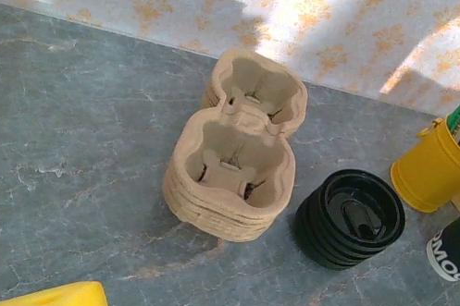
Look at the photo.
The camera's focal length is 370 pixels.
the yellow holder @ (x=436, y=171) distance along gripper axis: 359 millimetres
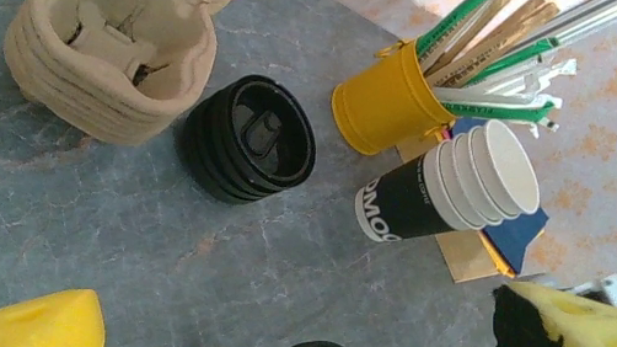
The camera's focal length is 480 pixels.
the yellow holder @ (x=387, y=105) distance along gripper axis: 393 millimetres
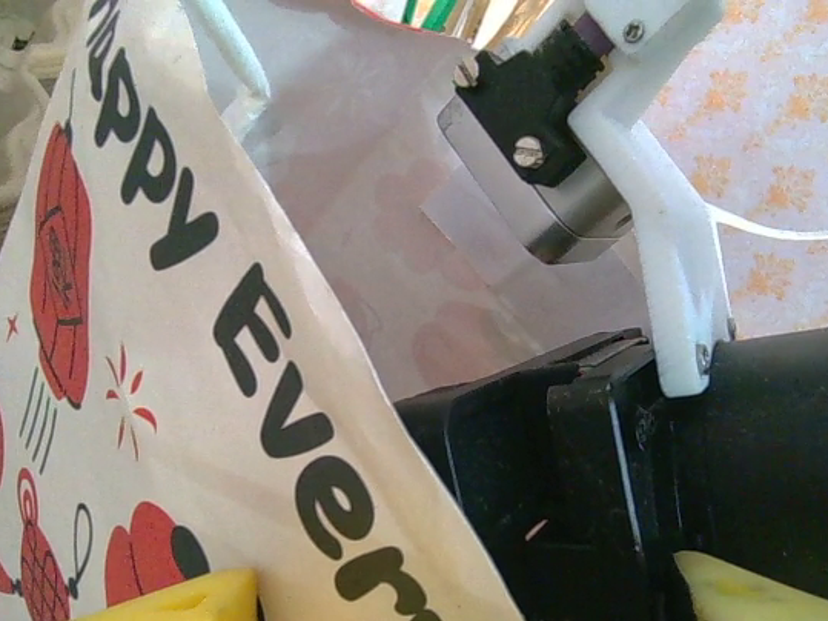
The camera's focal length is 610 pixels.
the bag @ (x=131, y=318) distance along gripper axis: 36 millimetres
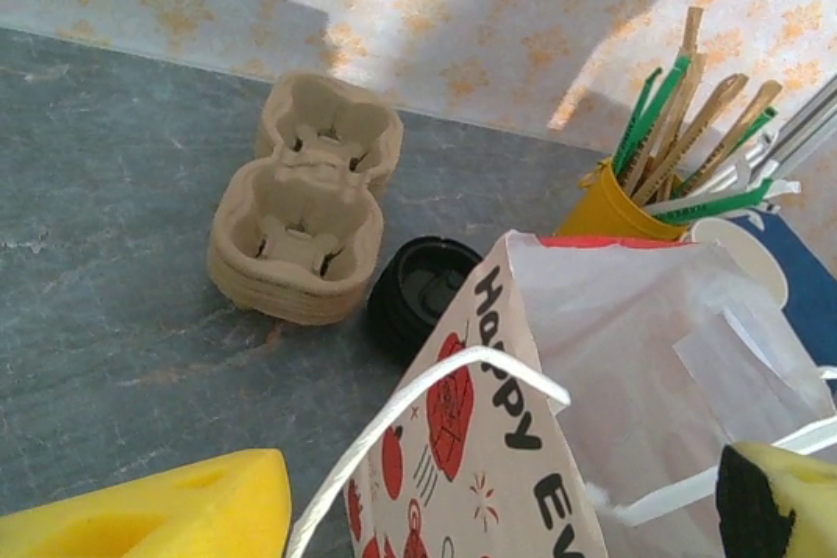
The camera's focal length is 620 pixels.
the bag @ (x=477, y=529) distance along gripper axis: 83 millimetres
